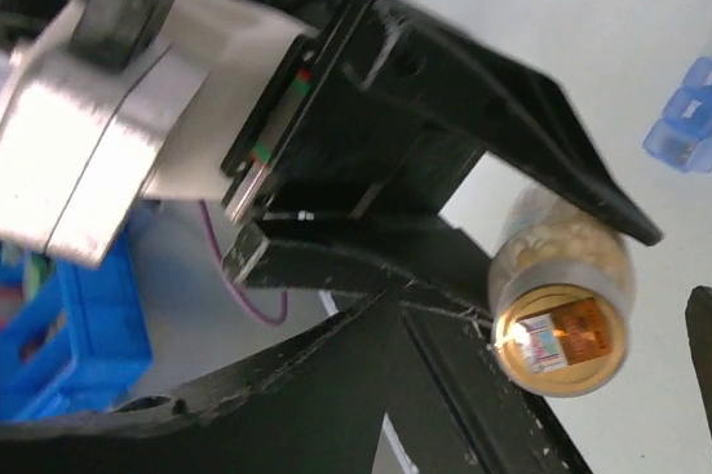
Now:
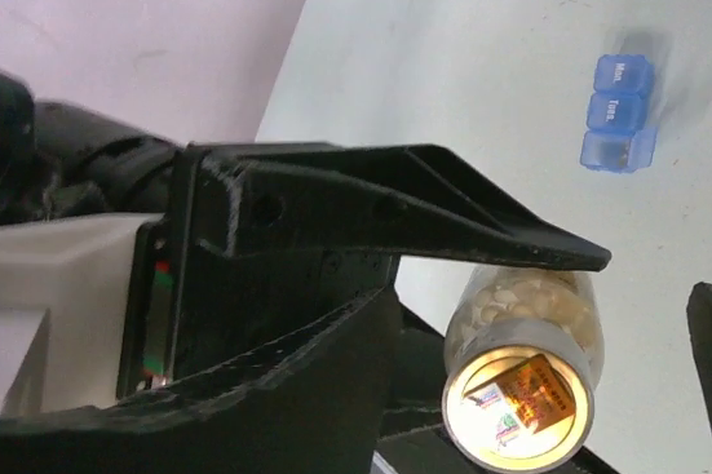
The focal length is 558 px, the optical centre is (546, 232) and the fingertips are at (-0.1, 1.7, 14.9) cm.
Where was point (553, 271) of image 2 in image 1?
[610, 229]
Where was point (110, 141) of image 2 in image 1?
out of view
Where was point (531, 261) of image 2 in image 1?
[595, 210]
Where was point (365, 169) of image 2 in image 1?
[492, 69]
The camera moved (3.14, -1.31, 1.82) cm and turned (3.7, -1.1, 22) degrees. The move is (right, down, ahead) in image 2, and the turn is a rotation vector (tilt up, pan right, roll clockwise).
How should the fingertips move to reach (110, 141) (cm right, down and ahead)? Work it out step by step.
Same point in image 1: out of view, so can't triangulate
Depth by eye ~ 17.7 cm
Right of the camera ~ -14.0 cm
Down from the camera ~ -2.9 cm
Offset = (right, down, depth) - fingertips = (-14.0, -2.9, 17.7) - (-0.1, 1.7, 14.9) = (-13.9, -4.6, 2.8) cm
Is that point where the fingertips would close? no
